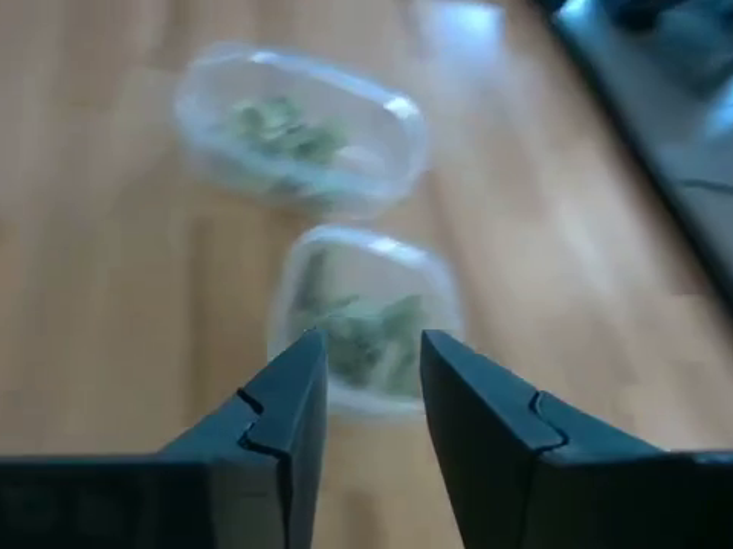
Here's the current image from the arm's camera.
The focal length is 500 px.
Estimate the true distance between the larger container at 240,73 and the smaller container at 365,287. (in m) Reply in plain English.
As the crow flies, the larger container at 240,73 to the smaller container at 365,287 is 0.174 m.
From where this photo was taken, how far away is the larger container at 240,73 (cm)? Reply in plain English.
The camera is separated from the larger container at 240,73 by 32.3 cm.
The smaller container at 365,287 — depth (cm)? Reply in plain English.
In camera coordinates, the smaller container at 365,287 has a depth of 24.6 cm.
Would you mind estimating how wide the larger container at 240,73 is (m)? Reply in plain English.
To fit around the larger container at 240,73, the fingers should spread 0.146 m.
